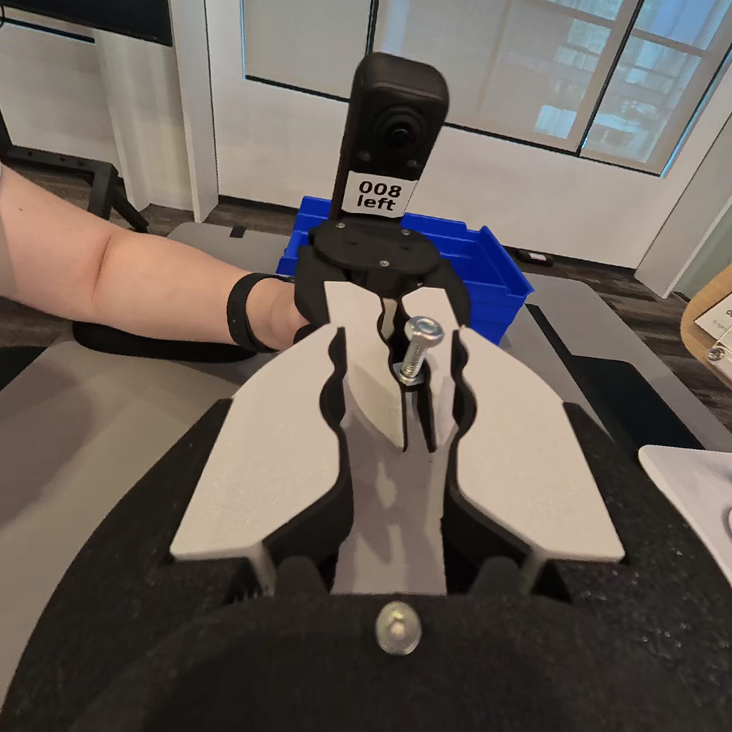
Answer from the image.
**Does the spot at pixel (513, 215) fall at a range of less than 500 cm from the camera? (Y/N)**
Y

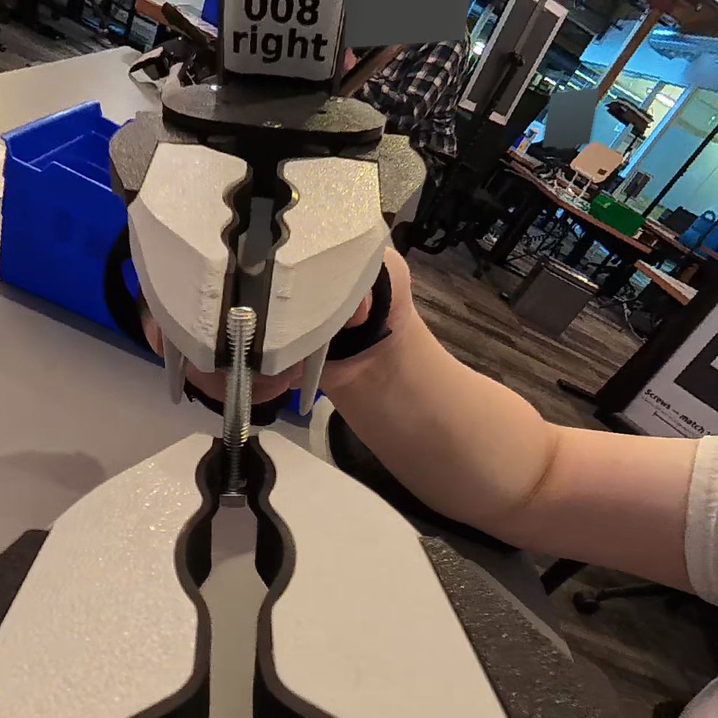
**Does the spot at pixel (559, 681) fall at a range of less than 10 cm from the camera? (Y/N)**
Y

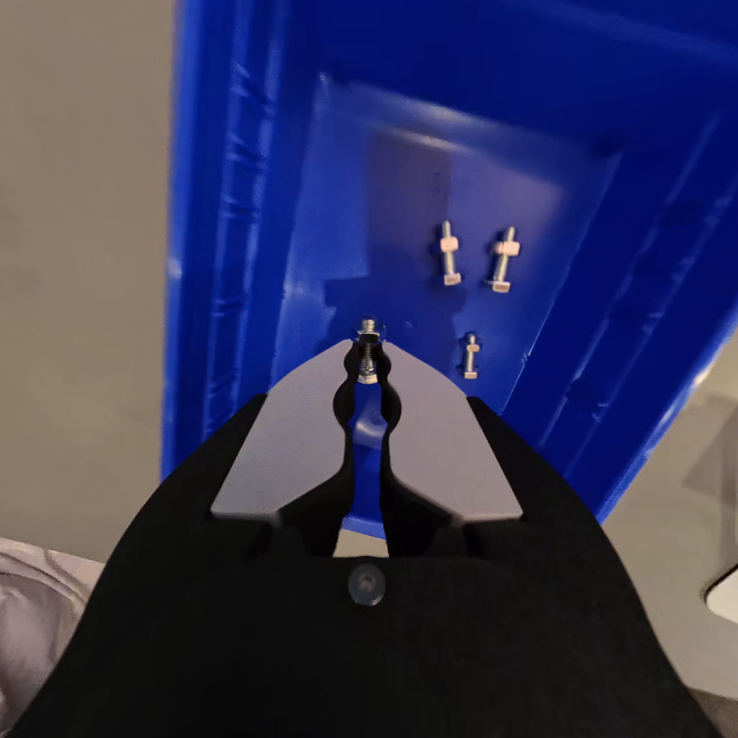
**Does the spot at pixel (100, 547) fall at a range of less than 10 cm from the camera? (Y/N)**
N

